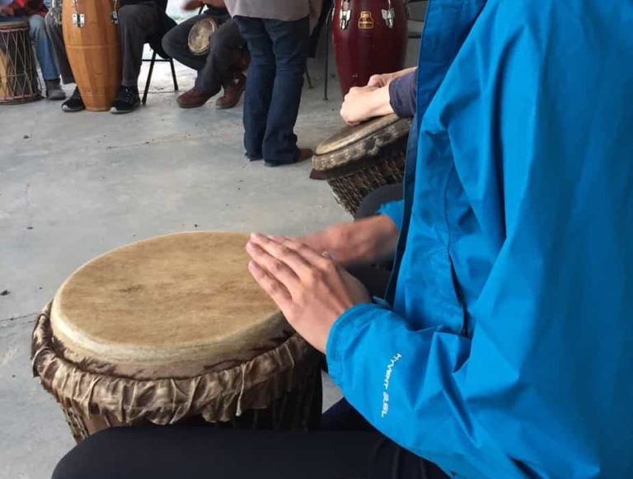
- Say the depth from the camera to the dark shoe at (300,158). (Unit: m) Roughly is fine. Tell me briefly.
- It's roughly 4.3 meters from the lens.
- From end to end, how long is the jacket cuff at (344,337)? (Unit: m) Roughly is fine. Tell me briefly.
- It's 0.1 meters long.
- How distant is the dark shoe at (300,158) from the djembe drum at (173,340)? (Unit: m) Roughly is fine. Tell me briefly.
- roughly 2.7 meters
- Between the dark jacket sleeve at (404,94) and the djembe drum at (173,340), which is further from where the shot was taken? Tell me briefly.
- The more distant is the dark jacket sleeve.
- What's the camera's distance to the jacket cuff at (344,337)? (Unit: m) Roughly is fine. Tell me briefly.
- Around 1.4 meters.
